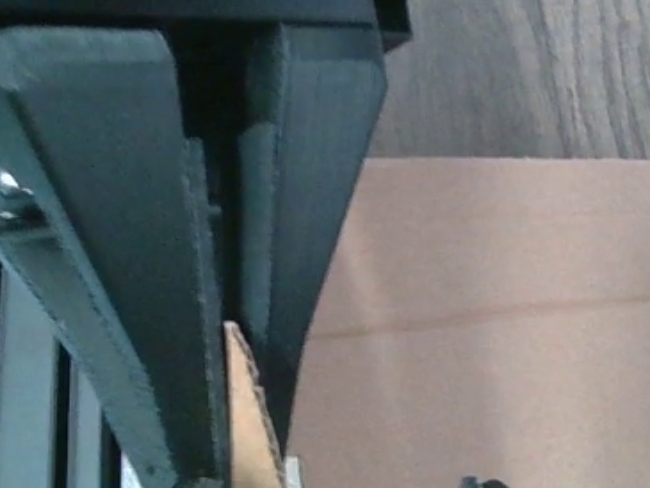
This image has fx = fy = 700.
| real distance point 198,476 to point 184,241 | 1.4 inches. |
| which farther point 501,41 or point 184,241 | Point 501,41. |
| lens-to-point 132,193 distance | 3.3 inches. |
